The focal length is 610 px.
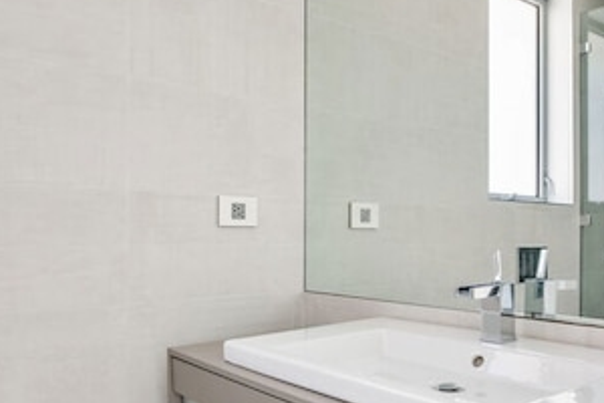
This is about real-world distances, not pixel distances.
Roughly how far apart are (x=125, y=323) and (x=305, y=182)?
76 centimetres

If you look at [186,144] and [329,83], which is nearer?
[186,144]

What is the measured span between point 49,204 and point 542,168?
122 centimetres

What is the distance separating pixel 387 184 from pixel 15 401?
1222 millimetres

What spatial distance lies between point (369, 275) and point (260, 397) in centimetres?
74

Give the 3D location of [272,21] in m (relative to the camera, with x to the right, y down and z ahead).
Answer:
(-0.10, -0.57, 1.99)

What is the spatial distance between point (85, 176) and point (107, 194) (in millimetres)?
73

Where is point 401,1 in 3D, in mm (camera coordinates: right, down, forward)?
(305, -615, 1954)

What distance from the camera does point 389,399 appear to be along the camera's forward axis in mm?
1031

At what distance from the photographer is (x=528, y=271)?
1522 mm

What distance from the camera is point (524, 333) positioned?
1483 millimetres

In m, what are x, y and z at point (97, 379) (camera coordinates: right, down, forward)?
(-0.53, 0.47, 1.56)

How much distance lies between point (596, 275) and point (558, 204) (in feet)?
0.67

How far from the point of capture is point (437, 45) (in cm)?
188

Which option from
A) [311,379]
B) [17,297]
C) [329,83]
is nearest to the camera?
[311,379]

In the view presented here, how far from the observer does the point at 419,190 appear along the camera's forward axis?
187cm

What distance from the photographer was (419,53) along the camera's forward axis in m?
1.92

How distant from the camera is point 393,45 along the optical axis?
198 cm

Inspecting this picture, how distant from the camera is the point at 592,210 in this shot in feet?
4.62

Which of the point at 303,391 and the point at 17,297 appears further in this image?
the point at 17,297

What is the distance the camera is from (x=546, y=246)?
1503mm

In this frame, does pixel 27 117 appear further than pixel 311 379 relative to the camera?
Yes

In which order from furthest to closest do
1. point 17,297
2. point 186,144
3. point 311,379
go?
point 186,144 > point 17,297 > point 311,379
